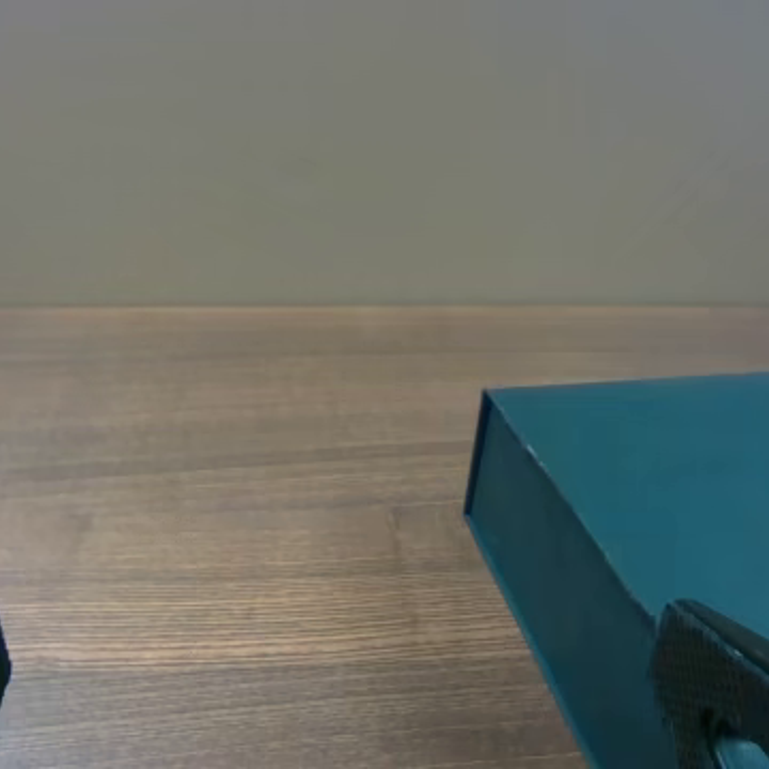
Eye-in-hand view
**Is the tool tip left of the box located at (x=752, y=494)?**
Yep.

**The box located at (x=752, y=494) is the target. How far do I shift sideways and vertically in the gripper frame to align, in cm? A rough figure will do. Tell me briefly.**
Go 17 cm right and 9 cm down.

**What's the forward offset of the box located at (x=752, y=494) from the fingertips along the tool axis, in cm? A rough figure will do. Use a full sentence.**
Only counting the approach direction, the box located at (x=752, y=494) is forward of the fingertip plane by 16 cm.

